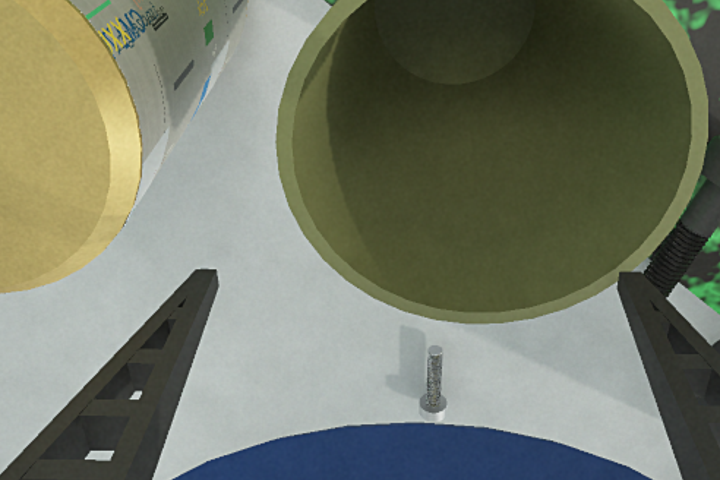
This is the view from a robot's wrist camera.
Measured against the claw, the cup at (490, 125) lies right.
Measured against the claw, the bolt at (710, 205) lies right.
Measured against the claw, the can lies left.
